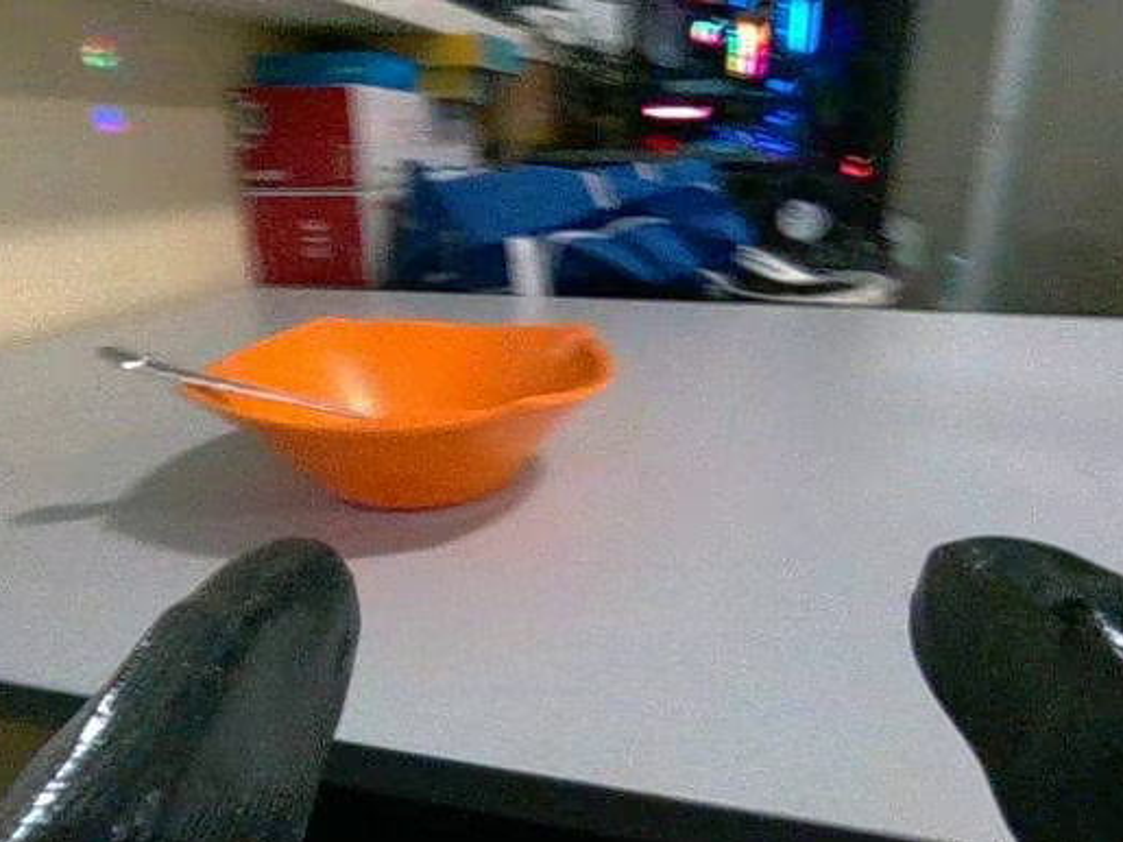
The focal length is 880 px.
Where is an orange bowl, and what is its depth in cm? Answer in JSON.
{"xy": [419, 402], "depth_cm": 45.8}
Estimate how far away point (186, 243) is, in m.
0.903
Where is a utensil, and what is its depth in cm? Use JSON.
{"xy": [201, 380], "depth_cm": 37.0}
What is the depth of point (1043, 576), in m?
0.079
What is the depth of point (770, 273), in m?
0.905
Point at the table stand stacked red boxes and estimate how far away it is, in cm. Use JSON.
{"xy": [325, 206], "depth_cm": 95.5}
